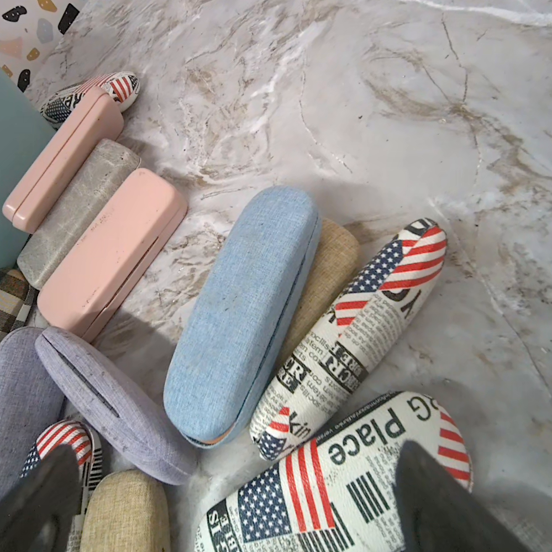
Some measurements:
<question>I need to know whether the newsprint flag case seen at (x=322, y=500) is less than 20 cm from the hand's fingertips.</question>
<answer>yes</answer>
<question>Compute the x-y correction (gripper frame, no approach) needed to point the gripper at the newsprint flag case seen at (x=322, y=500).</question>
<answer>right by 4.4 cm and down by 10.8 cm</answer>
